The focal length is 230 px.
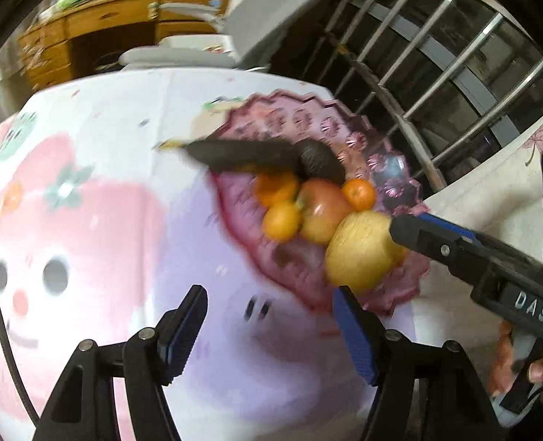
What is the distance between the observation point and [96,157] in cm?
21.2

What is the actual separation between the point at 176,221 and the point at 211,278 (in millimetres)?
68

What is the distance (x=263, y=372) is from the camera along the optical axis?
181 mm

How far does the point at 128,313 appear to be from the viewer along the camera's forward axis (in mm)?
165

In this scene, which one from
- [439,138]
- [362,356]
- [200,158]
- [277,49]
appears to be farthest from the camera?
[277,49]

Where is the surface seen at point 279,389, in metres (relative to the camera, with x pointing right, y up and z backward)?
(0.008, -0.165, -0.178)

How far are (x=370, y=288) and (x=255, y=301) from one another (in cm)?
10.8

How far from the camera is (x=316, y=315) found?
22.2 centimetres

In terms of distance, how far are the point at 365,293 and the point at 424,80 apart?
448 millimetres

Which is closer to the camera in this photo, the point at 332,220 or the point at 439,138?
the point at 332,220

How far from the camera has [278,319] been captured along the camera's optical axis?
209 mm

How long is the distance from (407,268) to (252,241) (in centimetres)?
17.9

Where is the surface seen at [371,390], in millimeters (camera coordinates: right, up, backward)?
(125, -208, -200)

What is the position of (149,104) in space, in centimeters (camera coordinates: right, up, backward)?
(-18.0, 17.6, -27.0)

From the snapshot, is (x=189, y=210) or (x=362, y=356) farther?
(x=189, y=210)

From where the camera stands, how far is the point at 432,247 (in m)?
0.103

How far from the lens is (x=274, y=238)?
200 millimetres

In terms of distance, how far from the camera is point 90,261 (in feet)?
0.556

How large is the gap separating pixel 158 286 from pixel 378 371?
0.192 m

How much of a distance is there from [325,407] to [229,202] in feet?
0.772

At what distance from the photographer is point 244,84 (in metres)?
0.349

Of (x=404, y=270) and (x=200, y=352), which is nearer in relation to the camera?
(x=200, y=352)

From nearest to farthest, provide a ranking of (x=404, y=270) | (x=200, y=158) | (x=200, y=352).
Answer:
(x=200, y=158) < (x=200, y=352) < (x=404, y=270)
